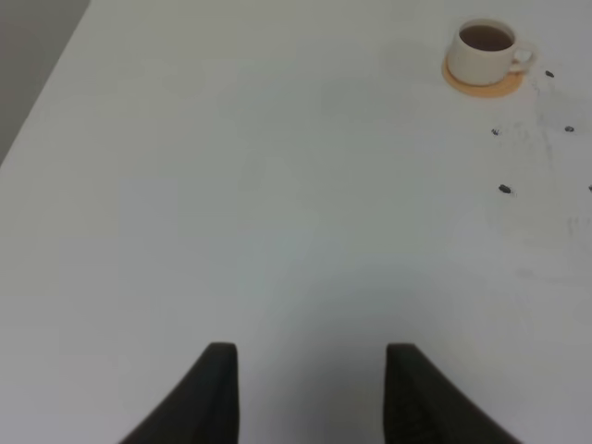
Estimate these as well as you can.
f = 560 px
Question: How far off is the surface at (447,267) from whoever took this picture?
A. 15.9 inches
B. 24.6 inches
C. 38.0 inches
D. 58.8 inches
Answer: A. 15.9 inches

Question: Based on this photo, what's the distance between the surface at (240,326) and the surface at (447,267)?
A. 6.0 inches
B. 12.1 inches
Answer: A. 6.0 inches

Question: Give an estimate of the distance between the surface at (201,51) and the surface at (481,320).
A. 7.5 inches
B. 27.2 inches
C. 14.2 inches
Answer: C. 14.2 inches

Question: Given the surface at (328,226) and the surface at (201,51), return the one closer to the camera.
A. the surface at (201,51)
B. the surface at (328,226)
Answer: B. the surface at (328,226)

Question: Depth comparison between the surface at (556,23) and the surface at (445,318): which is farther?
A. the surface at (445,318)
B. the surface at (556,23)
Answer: B. the surface at (556,23)

